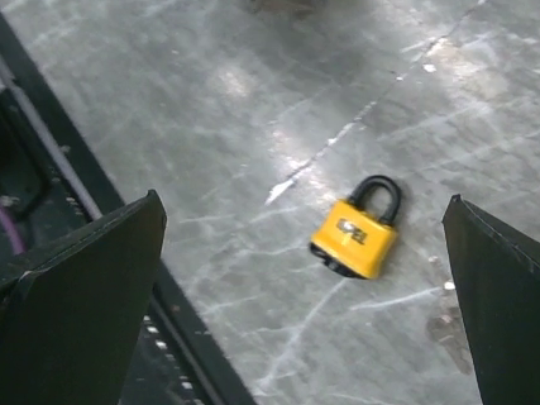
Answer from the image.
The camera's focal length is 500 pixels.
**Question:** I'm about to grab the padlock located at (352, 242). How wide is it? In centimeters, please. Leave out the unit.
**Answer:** 4.5

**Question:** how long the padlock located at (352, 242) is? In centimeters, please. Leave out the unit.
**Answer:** 6.8

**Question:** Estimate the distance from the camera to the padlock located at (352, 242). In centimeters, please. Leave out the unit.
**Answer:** 32.0

